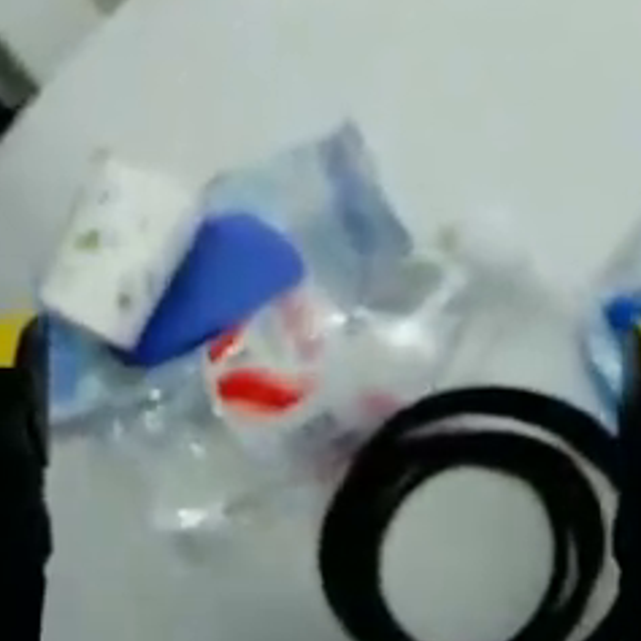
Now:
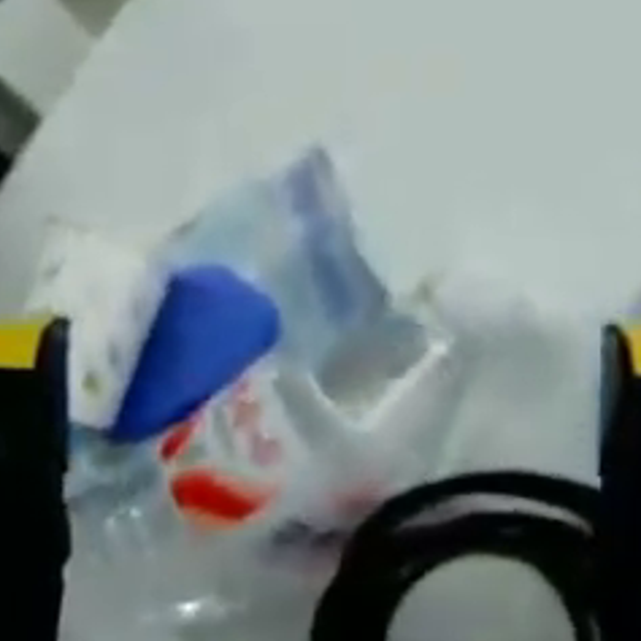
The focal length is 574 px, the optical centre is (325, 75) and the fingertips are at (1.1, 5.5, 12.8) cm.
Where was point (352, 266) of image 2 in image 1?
[380, 218]
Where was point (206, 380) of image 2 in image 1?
[230, 310]
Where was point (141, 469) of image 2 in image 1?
[161, 386]
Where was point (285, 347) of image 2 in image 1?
[309, 285]
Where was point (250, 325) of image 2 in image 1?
[275, 267]
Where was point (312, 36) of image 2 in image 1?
[344, 28]
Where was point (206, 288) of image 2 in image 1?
[234, 233]
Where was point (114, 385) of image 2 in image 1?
[144, 309]
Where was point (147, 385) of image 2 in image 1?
[172, 313]
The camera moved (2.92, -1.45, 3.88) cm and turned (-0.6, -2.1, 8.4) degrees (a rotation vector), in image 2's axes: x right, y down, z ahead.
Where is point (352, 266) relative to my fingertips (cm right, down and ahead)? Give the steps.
Same point in image 1: (380, 218)
Lens distortion: small
With the camera's turn undone = (380, 218) rotated by (0.6, 2.1, -8.4) degrees = (421, 201)
Shift in x = 421 - 352 = 69 px
Pixels from centre = 421 - 325 = 96 px
Depth = (focal length * move right - pixels from centre * move ahead) / shift = (574 * 2.92 - 96 * 3.88) / 69 = (1676.08 - 372.48) / 69 = 1303.6 / 69 = 18.9 cm
Right of the camera ~ 0.9 cm
Down from the camera ~ 6.6 cm
Offset = (right, down, depth) - fingertips = (0.9, 6.6, 18.9) - (1.1, 5.5, 12.8) = (-0.2, 1.1, 6.1) cm
Would the fingertips close on that exact spot? no
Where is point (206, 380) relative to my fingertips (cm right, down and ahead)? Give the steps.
Same point in image 1: (230, 310)
Lens distortion: too large to triangulate
Estimated depth ~ 20.5 cm
Right of the camera ~ -4.8 cm
Down from the camera ~ 12.3 cm
Offset = (right, down, depth) - fingertips = (-4.8, 12.3, 20.5) - (1.1, 5.5, 12.8) = (-5.9, 6.8, 7.7) cm
Would the fingertips close on that exact spot? no
